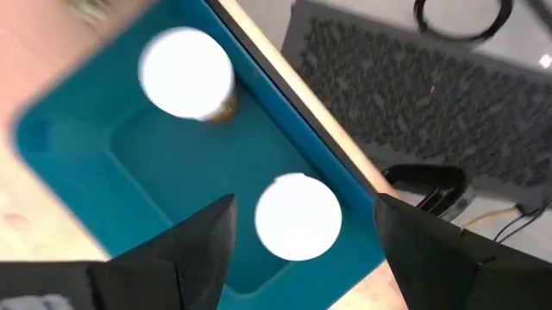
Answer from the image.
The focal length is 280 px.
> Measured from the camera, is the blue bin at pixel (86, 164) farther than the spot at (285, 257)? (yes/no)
yes
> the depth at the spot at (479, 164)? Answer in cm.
That's 50.4 cm.
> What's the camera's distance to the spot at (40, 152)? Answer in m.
That's 0.152 m.
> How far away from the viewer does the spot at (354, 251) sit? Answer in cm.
Maybe 18.4 cm.
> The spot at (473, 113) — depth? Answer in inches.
It's roughly 19.8 in from the lens.
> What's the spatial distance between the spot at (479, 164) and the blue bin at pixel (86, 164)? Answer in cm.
Straight line: 58.9 cm.
